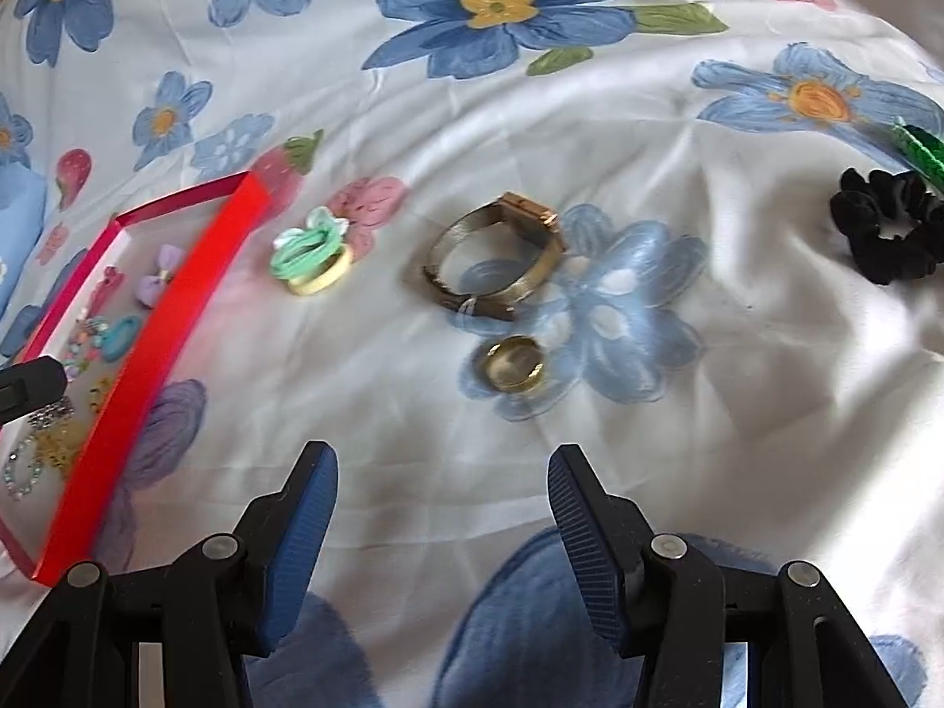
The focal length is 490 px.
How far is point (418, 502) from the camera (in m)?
0.154
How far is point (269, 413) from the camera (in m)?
0.206
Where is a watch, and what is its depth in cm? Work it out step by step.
Pixel: (531, 220)
Edge pixels: (450, 309), (539, 204)
Apparent size = √((539 - 450)² + (309 - 204)²) = 138 px
Real size ≈ 6.0 cm
Depth = focal length · real size / apparent size = 490 · 6.0 / 138 = 21.3 cm
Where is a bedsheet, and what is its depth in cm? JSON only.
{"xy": [650, 13], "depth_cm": 32.6}
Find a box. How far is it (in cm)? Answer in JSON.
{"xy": [55, 543], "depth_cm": 16.7}
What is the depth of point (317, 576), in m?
0.146
